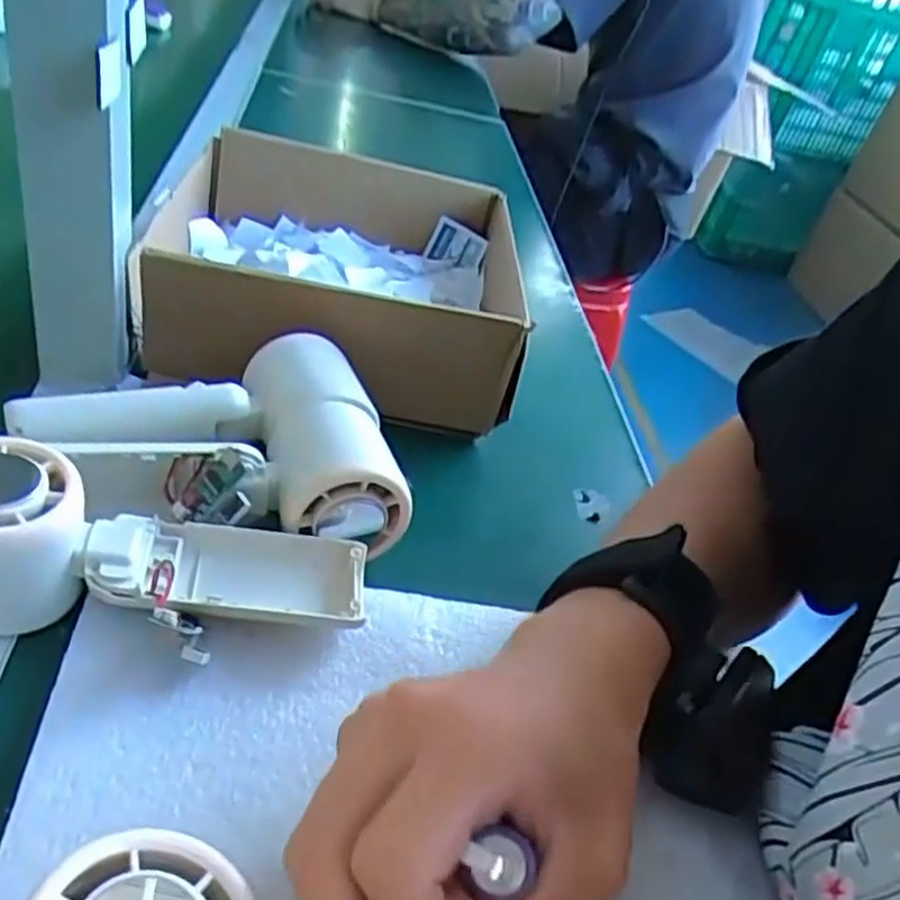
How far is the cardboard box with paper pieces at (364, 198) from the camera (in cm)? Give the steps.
Endpoints: (130, 258), (530, 332)
Physical span ≈ 25.6 cm
Span in the image = √((530 - 130)² + (332 - 258)²) = 407 px
Focal length ≈ 790 px
Depth = focal length · physical span / span in the image = 790 · 25.6 / 407 = 49.7 cm
